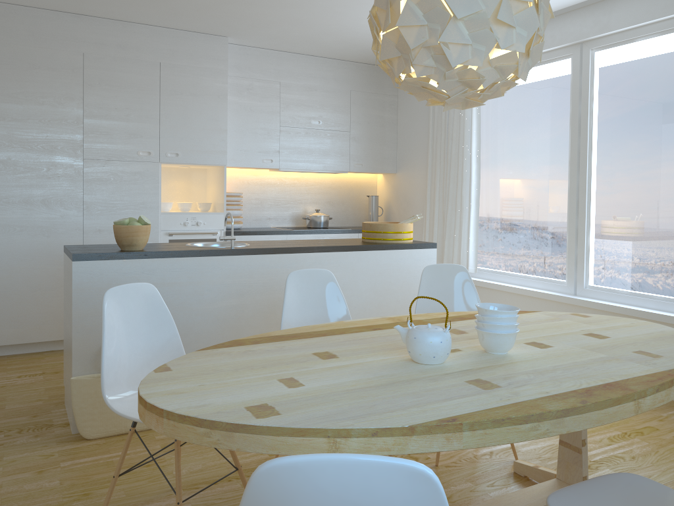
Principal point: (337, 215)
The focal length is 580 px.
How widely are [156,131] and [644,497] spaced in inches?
173

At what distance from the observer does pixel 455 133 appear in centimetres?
544

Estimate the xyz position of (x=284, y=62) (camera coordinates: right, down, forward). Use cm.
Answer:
(-52, -151, 574)

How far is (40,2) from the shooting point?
4381 millimetres

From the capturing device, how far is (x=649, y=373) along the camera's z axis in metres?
1.81

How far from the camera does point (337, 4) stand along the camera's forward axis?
14.2ft

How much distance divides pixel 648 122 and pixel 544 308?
160cm

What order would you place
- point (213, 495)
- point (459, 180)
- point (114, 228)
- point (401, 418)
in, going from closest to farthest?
point (401, 418) < point (213, 495) < point (114, 228) < point (459, 180)

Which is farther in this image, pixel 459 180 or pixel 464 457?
pixel 459 180

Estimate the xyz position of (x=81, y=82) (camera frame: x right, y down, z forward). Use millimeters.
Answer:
(-2052, -1070, 4674)

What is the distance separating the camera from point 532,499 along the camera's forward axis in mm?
2265

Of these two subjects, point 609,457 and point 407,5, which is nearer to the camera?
point 407,5

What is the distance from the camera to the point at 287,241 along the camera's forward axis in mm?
4141

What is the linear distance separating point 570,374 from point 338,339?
2.67 feet

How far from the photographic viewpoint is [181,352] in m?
2.47

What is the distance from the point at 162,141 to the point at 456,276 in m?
2.94

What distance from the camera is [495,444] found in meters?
1.41

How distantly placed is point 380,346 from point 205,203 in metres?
3.69

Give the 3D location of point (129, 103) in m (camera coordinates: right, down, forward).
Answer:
(-1.73, -0.94, 4.86)

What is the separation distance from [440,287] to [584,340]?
3.58 ft

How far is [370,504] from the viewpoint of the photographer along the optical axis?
0.80 m

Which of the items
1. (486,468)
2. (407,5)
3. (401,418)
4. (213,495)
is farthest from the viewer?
(486,468)

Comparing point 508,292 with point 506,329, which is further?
point 508,292
